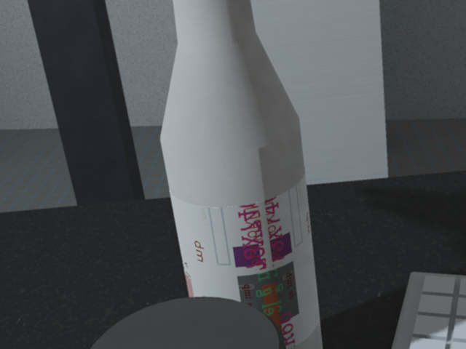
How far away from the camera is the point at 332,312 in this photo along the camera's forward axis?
40.7 centimetres

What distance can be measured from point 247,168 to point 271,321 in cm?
6.6

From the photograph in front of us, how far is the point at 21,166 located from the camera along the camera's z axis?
2.748m

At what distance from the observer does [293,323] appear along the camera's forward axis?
0.315m

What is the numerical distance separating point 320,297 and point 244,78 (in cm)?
18.9

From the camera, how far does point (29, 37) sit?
9.769 ft

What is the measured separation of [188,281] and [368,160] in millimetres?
1273

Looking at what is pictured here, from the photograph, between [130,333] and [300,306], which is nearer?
[130,333]

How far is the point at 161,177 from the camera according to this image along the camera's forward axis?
8.082 ft

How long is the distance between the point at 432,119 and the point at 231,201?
2.460m

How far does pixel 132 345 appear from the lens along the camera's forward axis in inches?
9.34

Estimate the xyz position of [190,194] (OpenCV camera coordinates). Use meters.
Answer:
(-0.017, 0.008, 0.291)

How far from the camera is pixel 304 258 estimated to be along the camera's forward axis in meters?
0.312

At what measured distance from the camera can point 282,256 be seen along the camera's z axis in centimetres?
30.0

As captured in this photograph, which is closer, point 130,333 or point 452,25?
point 130,333

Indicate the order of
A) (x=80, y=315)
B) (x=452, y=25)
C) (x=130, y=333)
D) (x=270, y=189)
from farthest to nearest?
(x=452, y=25), (x=80, y=315), (x=270, y=189), (x=130, y=333)

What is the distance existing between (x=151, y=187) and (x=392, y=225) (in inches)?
76.40

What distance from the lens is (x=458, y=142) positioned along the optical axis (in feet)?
7.872

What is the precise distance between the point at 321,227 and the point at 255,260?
0.693 feet

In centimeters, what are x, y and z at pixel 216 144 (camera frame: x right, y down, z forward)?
(-0.6, -1.2, 27.8)

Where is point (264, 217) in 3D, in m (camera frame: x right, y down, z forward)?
(0.013, 0.018, 0.290)

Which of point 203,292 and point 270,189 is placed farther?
point 203,292

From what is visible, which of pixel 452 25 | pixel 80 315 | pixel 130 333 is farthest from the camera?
pixel 452 25
